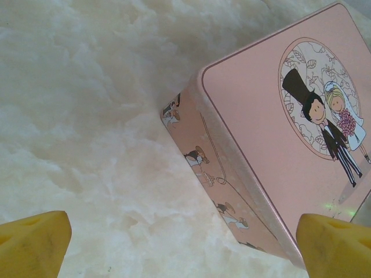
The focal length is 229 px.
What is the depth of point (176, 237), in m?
0.218
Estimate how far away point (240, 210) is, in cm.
20.3
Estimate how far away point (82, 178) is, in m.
0.194
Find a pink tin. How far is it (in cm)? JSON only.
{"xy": [272, 133], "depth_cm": 17.6}
